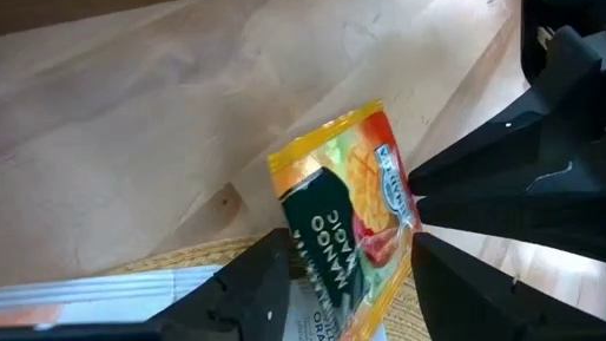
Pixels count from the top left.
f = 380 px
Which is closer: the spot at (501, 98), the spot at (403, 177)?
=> Closer: the spot at (403, 177)
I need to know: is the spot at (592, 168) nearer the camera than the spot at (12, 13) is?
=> No
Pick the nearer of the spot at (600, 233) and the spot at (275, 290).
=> Pretty sure it's the spot at (275, 290).
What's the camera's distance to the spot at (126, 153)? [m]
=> Estimated at 0.089 m.
